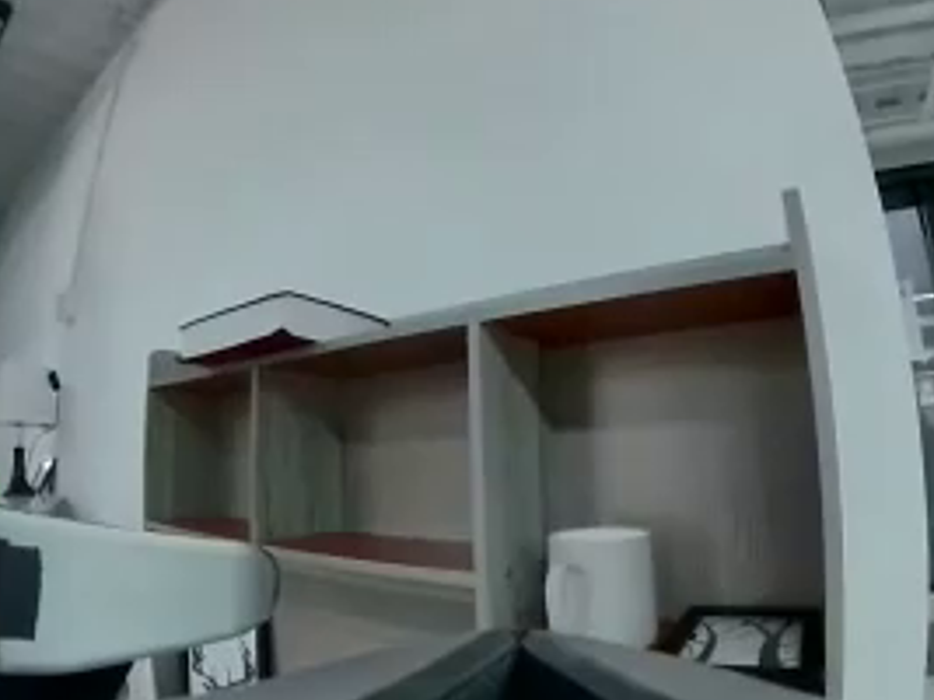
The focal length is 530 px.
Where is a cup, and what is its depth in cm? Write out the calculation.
Position in the image: (599, 582)
Endpoints: (547, 586), (655, 586)
Apparent size = 655 - 547 = 108 px
True size ~ 8.0 cm
Depth = focal length * true size / apparent size = 530 * 8.0 / 108 = 39.3 cm
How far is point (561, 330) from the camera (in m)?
0.459
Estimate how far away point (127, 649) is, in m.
0.094
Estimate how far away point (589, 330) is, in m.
0.463
